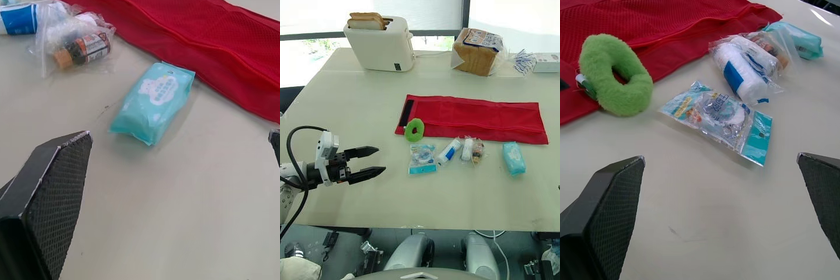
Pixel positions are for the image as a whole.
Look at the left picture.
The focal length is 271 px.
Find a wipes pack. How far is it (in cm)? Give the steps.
Position in the image: (153, 101)
Opposite edges: (132, 87), (174, 117)
Apparent size = √((174 − 132)² + (117 − 87)²) = 52 px
Actual size ≈ 5.1 cm
Distance = focal length × actual size / apparent size = 271 × 5.1 / 52 = 26.6 cm
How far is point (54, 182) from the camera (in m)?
0.07
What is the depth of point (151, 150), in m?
0.25
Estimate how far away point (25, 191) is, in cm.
6.1
